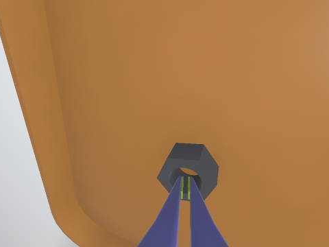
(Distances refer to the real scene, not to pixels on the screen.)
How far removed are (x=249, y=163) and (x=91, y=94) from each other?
13.4 centimetres

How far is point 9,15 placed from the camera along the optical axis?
106mm

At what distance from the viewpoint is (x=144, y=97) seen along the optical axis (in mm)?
121

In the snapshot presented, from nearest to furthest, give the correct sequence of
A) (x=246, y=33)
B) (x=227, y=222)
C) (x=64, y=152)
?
(x=246, y=33), (x=227, y=222), (x=64, y=152)

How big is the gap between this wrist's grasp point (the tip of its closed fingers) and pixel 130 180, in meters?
0.078

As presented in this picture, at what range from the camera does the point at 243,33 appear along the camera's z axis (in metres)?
0.082

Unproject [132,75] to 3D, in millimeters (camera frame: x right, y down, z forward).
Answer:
(-22, -34, 117)

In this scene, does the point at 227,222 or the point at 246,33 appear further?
the point at 227,222

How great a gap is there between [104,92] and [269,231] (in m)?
0.182

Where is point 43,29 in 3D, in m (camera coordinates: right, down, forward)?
(-0.083, -0.066, 0.124)

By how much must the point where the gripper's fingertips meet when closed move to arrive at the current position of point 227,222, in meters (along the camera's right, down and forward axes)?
(0.045, 0.055, 0.036)

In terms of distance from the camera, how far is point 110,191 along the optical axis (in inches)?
7.33

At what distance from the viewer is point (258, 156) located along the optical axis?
0.352 ft

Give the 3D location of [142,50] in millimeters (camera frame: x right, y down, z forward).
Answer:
(-14, -48, 107)

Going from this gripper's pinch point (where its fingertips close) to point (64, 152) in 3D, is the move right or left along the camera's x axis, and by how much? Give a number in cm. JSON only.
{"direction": "left", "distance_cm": 11.4}

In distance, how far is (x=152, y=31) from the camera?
0.329 ft

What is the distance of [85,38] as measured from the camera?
0.390ft

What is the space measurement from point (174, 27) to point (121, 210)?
196 mm

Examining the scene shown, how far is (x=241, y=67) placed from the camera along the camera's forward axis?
0.293 ft

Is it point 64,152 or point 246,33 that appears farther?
point 64,152

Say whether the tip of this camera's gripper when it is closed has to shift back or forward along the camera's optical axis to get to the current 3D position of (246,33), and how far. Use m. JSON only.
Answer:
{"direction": "back", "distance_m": 0.026}

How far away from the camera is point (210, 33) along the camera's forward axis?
89 millimetres

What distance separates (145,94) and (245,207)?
12.5cm

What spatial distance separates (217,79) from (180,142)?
55 mm

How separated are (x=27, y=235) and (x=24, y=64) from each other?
14.91 inches

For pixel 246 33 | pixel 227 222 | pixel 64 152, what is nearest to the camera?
pixel 246 33
